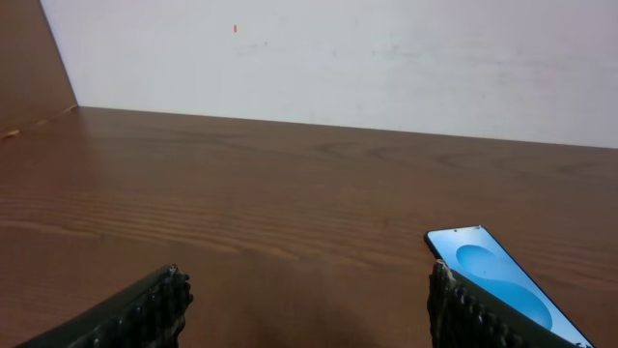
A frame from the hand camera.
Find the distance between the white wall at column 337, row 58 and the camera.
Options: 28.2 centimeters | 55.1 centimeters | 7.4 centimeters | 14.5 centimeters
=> 55.1 centimeters
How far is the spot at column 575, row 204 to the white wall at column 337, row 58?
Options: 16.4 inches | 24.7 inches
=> 16.4 inches
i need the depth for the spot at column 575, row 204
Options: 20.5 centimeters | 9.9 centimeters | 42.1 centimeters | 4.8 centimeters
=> 42.1 centimeters
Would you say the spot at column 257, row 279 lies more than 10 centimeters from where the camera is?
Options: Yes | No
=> Yes
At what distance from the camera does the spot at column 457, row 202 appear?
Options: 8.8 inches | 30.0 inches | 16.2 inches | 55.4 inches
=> 16.2 inches
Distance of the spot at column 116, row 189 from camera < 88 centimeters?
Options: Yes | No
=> Yes
